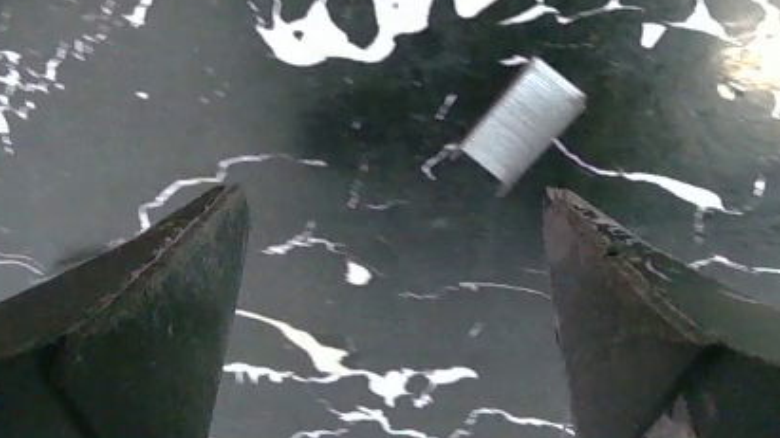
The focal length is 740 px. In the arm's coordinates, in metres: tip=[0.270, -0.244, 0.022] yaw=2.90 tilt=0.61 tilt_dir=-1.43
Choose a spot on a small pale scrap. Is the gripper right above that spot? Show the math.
Small pale scrap: pixel (539, 105)
Going straight down, the gripper lands at: (406, 186)
Error right in the picture ≈ 0.027 m
Error up in the picture ≈ 0.020 m
Picture right, in the arm's axes = (cos(yaw), sin(yaw)) = (cos(2.90), sin(2.90)) = (-0.971, 0.239)
Picture up, in the arm's axes = (-sin(yaw), cos(yaw)) = (-0.239, -0.971)
Move = error right · picture right + error up · picture up = 0.027 · (-0.971, 0.239) + 0.020 · (-0.239, -0.971) = (-0.031, -0.013) m
New position = tip + move = (0.270, -0.244) + (-0.031, -0.013) = (0.239, -0.257) m
Distance to move = √((-0.031)² + (-0.013)²) = 0.034 m
Lined up (within 0.02 m)? 0.034 ≥ 0.02, so no
